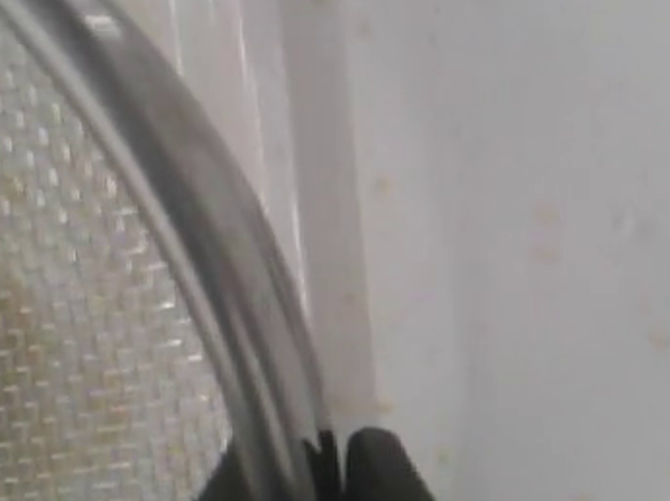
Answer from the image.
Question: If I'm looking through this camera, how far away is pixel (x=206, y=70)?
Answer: 0.160 metres.

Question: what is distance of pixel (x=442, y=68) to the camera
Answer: 0.156 metres.

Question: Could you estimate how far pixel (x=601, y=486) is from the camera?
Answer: 0.159 metres.

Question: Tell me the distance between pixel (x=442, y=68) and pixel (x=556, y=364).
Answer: 0.052 metres.

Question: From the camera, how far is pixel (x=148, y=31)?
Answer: 0.160 metres.

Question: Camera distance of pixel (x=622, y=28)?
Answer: 0.152 metres.

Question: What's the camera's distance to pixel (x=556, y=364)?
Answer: 0.158 metres.

